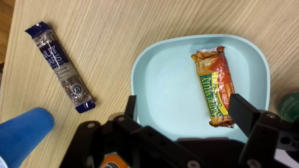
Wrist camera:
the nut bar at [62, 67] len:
168 mm.
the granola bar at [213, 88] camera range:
236 mm.
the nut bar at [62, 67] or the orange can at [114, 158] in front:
The nut bar.
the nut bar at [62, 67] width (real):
32 mm.
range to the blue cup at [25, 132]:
293 mm.
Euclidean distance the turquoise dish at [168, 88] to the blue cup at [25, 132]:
254 mm.
